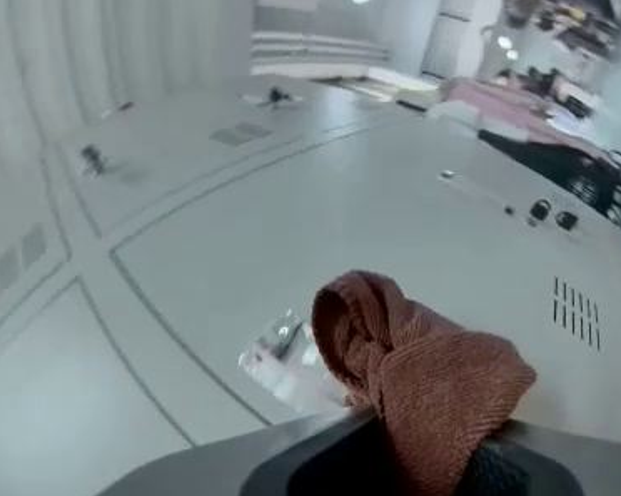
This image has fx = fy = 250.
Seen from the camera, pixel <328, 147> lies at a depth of 31.7 centimetres.
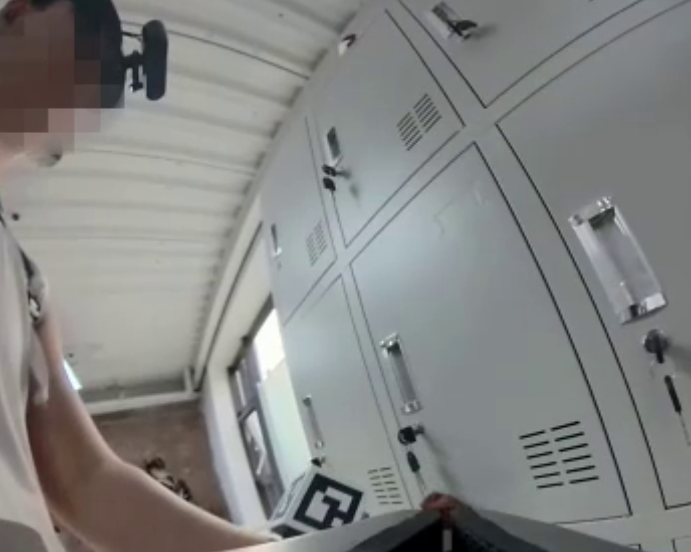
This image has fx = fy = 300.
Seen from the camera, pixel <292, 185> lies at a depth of 73.9 centimetres.
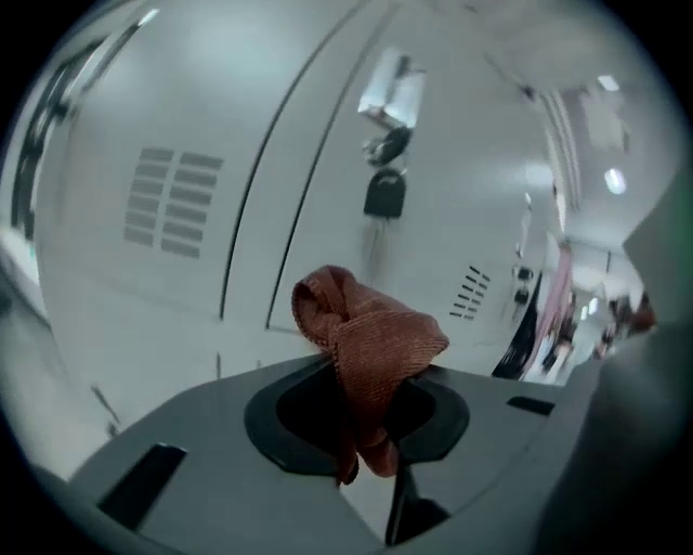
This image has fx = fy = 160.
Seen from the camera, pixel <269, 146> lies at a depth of 7.1 centimetres.
